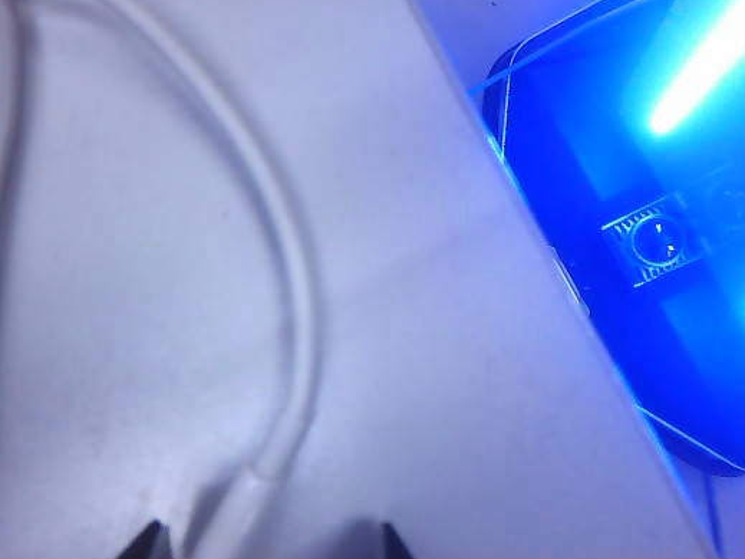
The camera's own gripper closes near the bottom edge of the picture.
Query: In gripper-forward terms, how far away is the plug at 228,526 from the tips?
Result: Approximately 0.009 metres.
